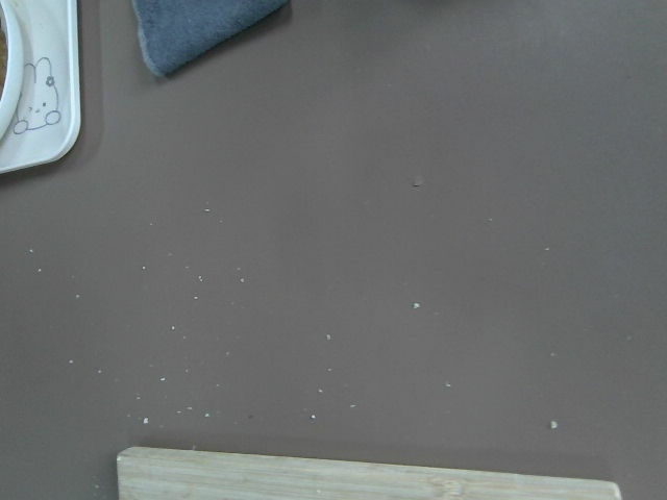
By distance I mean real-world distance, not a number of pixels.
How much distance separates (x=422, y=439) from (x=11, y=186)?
0.419 meters

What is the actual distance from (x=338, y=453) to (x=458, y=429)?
0.081 metres

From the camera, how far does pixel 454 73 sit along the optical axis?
0.299 meters

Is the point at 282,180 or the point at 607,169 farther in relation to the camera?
the point at 282,180

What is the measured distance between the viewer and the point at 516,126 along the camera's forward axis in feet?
0.932

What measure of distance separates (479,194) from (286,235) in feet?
0.434

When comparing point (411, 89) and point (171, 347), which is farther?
point (171, 347)

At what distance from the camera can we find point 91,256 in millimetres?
403

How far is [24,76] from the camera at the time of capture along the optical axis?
44.1 cm

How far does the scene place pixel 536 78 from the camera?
0.922 ft

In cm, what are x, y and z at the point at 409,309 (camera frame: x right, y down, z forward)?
(4.7, 3.9, 30.3)

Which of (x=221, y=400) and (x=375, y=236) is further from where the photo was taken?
(x=221, y=400)

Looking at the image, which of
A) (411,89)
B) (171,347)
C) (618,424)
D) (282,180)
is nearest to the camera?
(618,424)

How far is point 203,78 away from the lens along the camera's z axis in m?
0.368

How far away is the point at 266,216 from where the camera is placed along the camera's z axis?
1.127ft

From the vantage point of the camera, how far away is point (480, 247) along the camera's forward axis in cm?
28.9

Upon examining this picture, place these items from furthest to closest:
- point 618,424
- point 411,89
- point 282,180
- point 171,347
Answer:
point 171,347, point 282,180, point 411,89, point 618,424

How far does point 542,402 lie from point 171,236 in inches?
11.07

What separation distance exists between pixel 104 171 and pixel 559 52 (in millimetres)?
348

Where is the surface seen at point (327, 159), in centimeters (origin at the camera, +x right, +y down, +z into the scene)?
(-0.5, -6.0, 32.8)

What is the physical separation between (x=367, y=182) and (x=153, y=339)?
20.7 centimetres

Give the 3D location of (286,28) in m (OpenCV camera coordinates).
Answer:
(-0.035, -0.157, 0.344)

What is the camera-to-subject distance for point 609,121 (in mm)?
266
